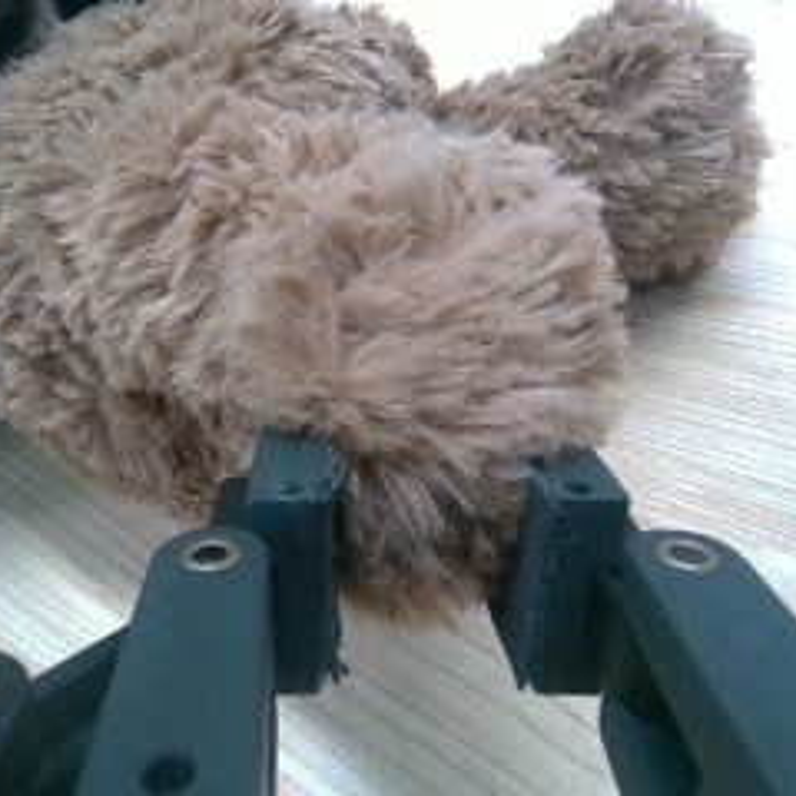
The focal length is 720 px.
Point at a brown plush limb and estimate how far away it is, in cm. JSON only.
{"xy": [631, 97], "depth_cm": 17.6}
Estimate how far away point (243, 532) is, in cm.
7.4
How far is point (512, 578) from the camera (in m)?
0.086
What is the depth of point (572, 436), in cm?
8.5
